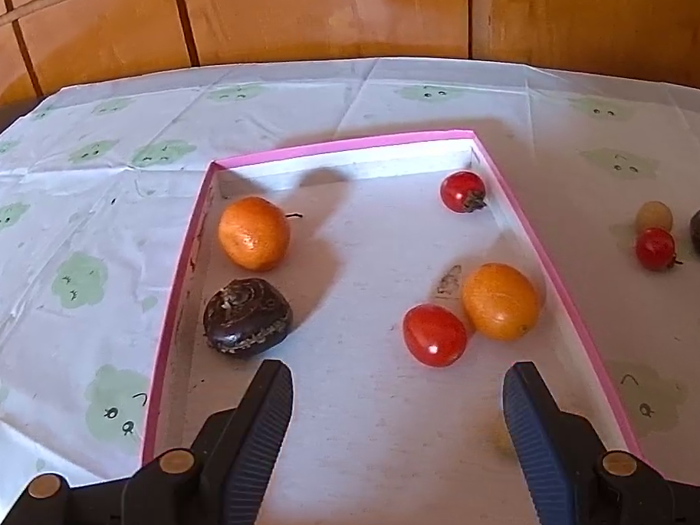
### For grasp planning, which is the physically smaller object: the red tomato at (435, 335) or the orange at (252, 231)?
red tomato

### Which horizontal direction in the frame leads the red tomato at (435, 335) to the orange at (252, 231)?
left

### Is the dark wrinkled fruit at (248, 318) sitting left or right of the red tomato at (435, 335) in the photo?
left

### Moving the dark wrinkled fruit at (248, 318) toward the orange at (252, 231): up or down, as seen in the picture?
up

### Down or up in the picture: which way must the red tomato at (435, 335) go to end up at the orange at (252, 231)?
up

